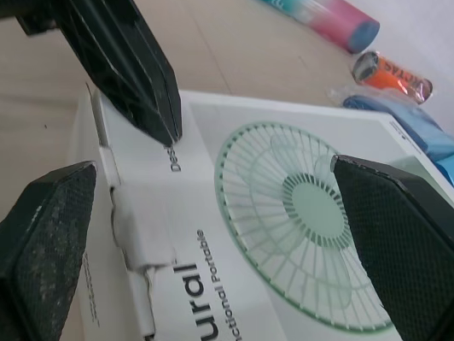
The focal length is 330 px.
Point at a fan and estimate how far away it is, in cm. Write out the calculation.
Pixel: (277, 192)
Endpoints: (260, 122), (323, 322)
Apparent span = sqrt((323 - 260)^2 + (322 - 122)^2) = 210 px
True span: about 9.4 cm
Depth = focal length * true span / apparent span = 330 * 9.4 / 210 = 14.8 cm
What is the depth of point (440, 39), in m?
0.591
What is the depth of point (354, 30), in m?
0.545
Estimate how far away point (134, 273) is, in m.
0.105
